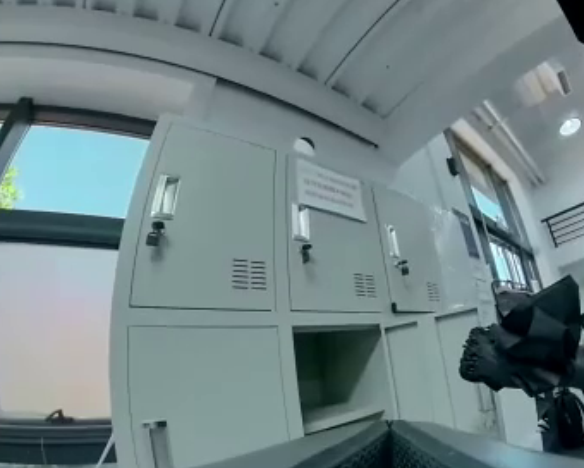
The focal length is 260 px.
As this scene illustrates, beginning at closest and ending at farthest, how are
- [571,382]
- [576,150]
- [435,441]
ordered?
[435,441] < [571,382] < [576,150]

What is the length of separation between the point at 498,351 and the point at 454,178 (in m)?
2.797

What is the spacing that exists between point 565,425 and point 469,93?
2.525 metres

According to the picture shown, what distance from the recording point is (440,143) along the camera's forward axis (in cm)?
266.3

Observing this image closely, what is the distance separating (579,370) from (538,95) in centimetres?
630.3

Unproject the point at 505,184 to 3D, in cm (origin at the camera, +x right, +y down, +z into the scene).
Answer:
(469.1, -141.7, 469.6)

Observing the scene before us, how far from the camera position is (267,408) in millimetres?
428

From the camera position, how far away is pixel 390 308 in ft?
2.151

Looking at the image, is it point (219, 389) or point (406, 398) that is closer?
point (219, 389)

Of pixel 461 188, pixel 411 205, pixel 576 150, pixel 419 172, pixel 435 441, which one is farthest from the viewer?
pixel 576 150

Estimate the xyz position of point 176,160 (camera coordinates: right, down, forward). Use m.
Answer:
(-0.256, -0.162, 0.602)

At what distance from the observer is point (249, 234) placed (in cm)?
59.2

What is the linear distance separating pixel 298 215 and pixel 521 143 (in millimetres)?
6498

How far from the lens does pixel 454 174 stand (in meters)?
2.450

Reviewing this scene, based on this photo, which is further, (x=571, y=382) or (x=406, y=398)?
(x=406, y=398)

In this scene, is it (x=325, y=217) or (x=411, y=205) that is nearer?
(x=325, y=217)

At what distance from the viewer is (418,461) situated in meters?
0.060

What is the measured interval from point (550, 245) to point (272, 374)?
7142mm

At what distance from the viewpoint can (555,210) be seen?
421.3 centimetres

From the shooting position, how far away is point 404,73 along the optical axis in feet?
5.230

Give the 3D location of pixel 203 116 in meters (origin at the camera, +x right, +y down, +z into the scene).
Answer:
(-0.443, -0.568, 1.316)

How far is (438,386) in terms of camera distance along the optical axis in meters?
0.460

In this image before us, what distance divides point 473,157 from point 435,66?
3699 mm
